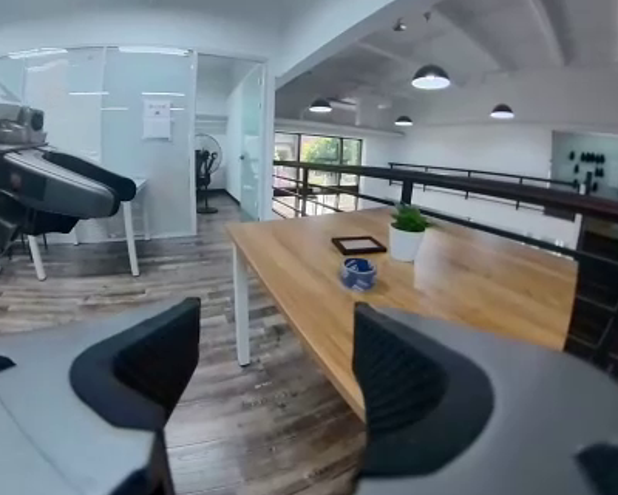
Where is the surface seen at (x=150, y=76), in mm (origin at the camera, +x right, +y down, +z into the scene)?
(-1797, -1883, 1810)

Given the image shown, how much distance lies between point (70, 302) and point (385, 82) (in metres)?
6.93

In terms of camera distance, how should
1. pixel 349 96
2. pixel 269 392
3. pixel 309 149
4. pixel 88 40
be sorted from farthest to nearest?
1. pixel 309 149
2. pixel 349 96
3. pixel 88 40
4. pixel 269 392

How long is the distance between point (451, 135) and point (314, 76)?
382.0 centimetres

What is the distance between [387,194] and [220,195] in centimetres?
496.0

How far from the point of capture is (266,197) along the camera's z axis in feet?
10.46

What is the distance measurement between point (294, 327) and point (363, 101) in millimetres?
6338

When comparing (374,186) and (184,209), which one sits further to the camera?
(374,186)

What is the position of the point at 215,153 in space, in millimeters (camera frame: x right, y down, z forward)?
(-1860, -1825, 4137)

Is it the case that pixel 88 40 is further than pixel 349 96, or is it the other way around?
pixel 349 96

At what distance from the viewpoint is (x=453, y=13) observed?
215.8cm

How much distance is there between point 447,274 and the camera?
0.64 m

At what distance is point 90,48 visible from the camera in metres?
1.28

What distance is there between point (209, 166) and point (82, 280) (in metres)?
3.24

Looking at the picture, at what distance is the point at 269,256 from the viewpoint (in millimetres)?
701

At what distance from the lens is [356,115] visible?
5266 mm

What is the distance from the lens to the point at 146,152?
2.14m

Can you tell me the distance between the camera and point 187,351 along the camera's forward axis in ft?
0.27

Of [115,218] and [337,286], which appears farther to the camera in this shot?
[115,218]

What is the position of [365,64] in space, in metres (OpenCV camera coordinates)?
(1.405, -3.954, 4.161)

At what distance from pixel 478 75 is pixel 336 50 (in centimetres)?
458.4

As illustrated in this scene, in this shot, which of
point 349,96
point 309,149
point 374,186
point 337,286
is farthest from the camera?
point 374,186

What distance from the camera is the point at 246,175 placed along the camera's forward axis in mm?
3566
